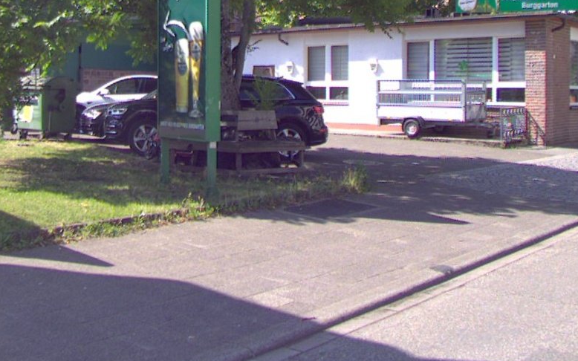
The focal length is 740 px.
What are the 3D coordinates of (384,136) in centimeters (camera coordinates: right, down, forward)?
(256, -121, 2155)

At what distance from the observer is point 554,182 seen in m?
13.5

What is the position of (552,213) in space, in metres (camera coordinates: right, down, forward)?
(3.15, 0.34, 10.15)

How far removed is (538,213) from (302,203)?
2.82 meters

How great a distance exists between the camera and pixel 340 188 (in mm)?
10484

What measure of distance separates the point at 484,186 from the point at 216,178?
424cm

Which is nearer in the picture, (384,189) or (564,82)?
(384,189)

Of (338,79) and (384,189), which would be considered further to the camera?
(338,79)

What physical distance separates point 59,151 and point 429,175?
6.41 m

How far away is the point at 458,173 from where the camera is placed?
44.6 ft

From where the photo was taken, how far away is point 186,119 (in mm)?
9322

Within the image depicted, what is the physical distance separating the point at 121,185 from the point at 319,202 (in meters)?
2.49

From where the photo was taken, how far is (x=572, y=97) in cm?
2245

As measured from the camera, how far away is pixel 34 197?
7.72 meters

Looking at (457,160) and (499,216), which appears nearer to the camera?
(499,216)

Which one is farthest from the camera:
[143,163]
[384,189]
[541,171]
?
[541,171]

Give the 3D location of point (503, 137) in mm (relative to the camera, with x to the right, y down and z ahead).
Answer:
(5347, -1151, 20606)

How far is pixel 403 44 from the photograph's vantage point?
2317 centimetres

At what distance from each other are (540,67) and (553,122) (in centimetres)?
143

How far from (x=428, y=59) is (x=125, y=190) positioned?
1603cm

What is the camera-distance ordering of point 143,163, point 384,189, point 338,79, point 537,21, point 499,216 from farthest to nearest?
point 338,79, point 537,21, point 143,163, point 384,189, point 499,216

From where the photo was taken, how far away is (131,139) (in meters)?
14.3

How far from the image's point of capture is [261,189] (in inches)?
377
